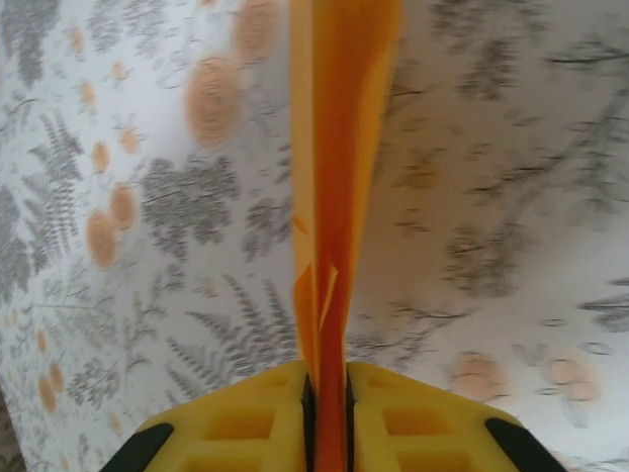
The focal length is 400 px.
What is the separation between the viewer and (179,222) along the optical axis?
217 millimetres

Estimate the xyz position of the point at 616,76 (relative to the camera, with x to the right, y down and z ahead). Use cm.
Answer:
(7.7, -4.1, 9.8)

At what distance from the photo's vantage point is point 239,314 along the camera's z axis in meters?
0.197

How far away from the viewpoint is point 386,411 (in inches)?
2.67

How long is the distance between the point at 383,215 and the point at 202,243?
106 mm

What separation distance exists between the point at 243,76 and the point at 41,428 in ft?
1.424

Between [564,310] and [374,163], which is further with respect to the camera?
[374,163]

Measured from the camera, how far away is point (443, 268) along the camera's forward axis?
131mm

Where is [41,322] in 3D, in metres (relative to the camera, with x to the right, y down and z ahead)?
(-0.254, 0.081, 0.368)

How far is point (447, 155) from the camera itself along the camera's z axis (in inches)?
4.94

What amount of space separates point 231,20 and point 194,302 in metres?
0.143

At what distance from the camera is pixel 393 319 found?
0.145 meters

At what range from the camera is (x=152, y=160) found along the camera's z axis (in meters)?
0.225

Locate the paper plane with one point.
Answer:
[339, 143]

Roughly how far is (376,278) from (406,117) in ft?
0.191

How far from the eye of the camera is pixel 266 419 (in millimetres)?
69

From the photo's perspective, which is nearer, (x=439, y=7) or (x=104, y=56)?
(x=439, y=7)

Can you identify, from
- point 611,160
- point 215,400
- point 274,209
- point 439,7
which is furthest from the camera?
point 274,209
